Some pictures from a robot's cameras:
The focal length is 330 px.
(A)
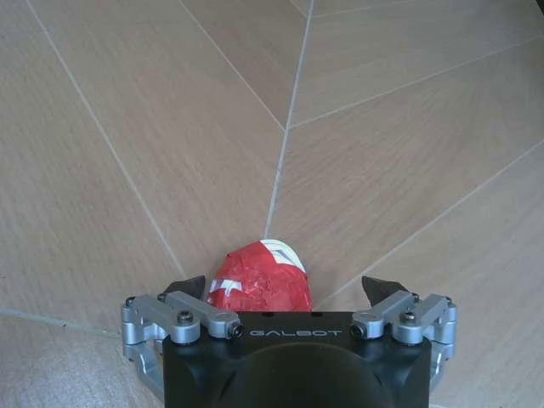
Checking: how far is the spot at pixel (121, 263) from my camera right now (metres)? 0.213 metres
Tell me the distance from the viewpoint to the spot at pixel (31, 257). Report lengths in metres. 0.202 metres
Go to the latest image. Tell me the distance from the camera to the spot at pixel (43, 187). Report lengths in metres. 0.225 metres
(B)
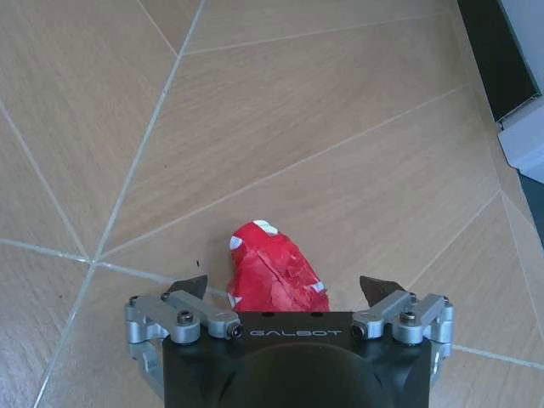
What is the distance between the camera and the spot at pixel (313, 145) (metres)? 0.317 metres
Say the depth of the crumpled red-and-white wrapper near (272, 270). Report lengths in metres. 0.195 metres
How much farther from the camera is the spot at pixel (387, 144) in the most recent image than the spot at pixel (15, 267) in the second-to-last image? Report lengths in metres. 0.165 metres
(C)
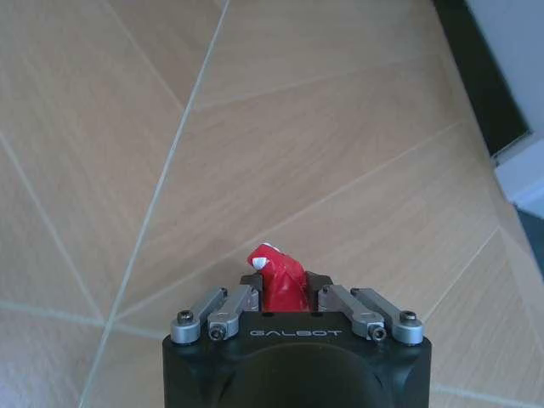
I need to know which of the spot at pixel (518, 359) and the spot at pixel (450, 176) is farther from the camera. the spot at pixel (450, 176)
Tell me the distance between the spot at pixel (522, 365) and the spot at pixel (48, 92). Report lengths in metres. 0.496 metres
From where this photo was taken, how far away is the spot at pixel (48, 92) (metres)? 0.272 metres
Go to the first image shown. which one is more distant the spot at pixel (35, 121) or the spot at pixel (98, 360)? the spot at pixel (35, 121)
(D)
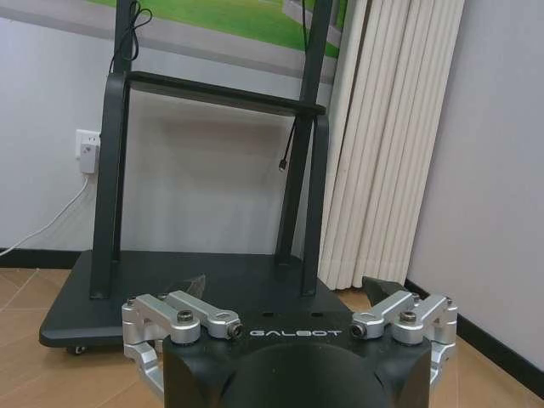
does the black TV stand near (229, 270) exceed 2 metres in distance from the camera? no
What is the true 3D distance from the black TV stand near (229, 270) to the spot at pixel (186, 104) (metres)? 0.522 metres
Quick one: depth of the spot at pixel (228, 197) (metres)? 1.118 metres
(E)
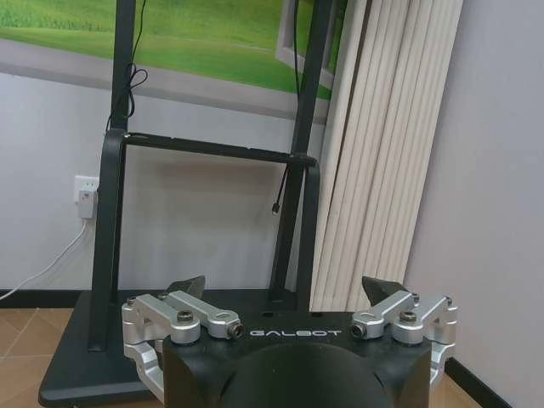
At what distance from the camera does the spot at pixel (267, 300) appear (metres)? 1.125 metres
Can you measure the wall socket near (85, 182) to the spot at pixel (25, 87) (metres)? 0.292 metres
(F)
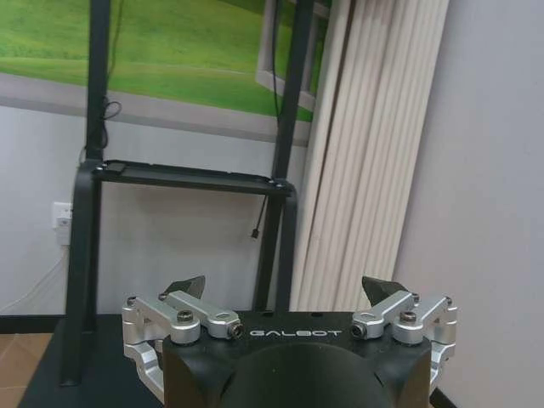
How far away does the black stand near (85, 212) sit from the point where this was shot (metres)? 0.756 metres
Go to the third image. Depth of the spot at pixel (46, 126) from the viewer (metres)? 0.256 metres
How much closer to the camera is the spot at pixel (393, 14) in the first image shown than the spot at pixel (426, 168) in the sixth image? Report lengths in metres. 0.625 metres
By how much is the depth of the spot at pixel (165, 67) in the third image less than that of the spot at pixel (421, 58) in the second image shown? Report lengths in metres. 0.151 metres
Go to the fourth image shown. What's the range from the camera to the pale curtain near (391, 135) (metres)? 1.057 metres
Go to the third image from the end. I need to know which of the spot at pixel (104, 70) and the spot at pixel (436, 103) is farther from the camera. the spot at pixel (436, 103)
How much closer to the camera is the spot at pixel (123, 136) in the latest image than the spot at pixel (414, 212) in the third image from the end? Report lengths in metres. 0.163 metres
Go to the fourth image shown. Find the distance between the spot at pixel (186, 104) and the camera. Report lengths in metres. 1.013 metres
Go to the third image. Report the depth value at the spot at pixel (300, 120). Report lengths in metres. 0.376 metres
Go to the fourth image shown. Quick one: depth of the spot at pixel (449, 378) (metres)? 0.795 metres
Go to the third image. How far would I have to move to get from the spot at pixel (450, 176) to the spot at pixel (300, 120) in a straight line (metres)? 0.220 metres
